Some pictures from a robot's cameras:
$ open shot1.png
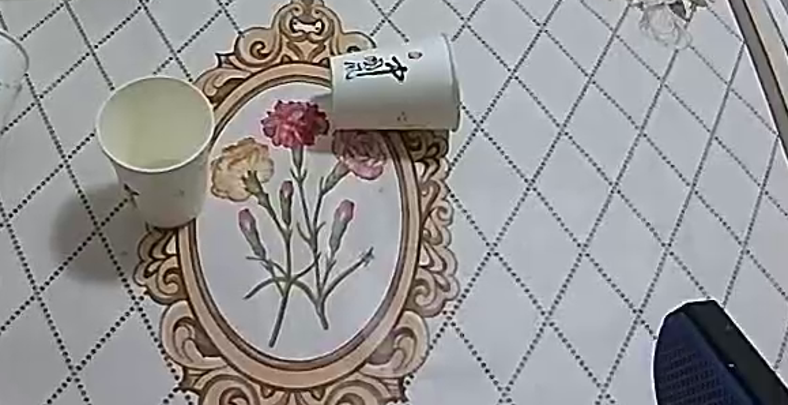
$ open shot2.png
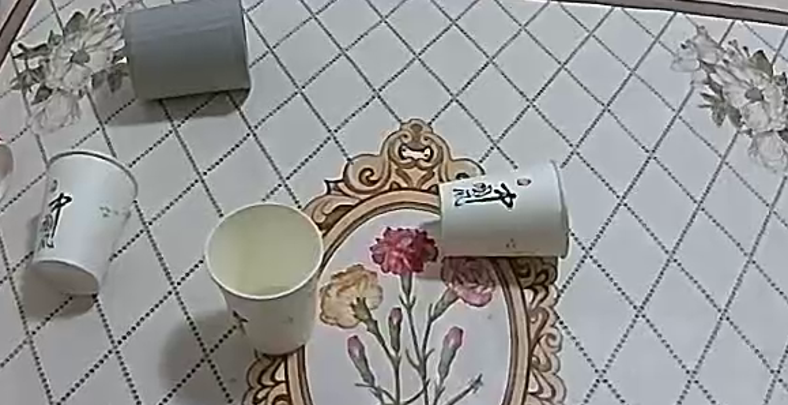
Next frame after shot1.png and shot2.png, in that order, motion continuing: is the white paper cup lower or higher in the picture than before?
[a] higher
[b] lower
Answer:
[b] lower
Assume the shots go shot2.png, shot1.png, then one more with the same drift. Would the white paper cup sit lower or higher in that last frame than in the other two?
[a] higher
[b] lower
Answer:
[a] higher
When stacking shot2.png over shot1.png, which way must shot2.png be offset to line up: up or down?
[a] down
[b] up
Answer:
[b] up
